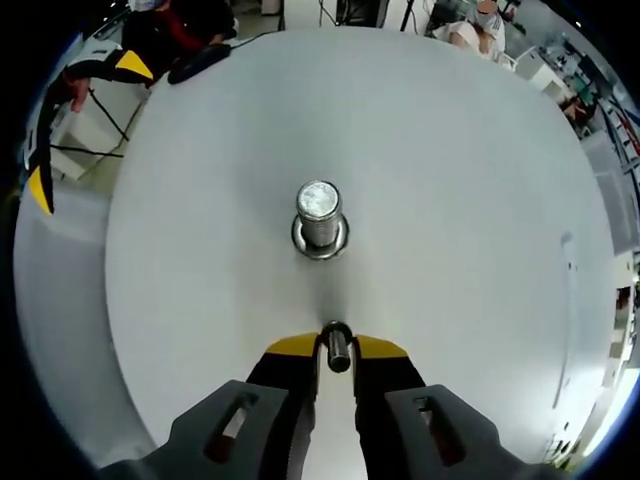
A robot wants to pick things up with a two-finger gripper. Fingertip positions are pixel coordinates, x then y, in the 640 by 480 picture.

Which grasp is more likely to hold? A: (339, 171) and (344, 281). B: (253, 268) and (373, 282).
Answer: A

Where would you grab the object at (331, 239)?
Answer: [[280, 223], [361, 216]]

